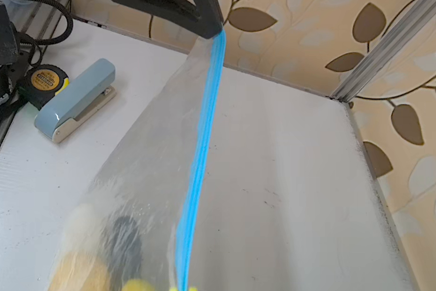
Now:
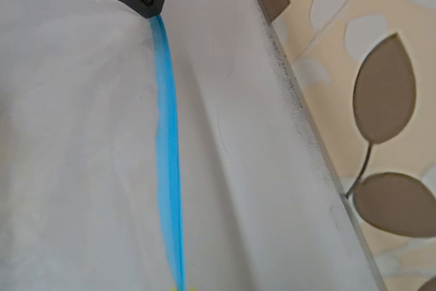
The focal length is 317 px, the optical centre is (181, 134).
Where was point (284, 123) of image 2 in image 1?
[384, 260]
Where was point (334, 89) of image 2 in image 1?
[426, 242]
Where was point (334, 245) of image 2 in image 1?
out of view
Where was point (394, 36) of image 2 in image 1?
out of view
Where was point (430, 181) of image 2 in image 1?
out of view
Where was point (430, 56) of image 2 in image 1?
out of view
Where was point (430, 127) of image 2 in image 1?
out of view
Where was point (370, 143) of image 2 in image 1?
out of view
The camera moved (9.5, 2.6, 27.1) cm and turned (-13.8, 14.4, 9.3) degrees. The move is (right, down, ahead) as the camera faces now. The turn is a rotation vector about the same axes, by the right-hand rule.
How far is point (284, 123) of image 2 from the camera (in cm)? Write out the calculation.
Same point in image 1: (384, 260)
Lens distortion: small, but non-square pixels can throw off triangulation
Depth by eye ~ 39.1 cm
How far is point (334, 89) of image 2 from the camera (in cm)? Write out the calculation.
Same point in image 1: (426, 242)
Lens distortion: small, but non-square pixels can throw off triangulation
Depth by eye ~ 42.1 cm
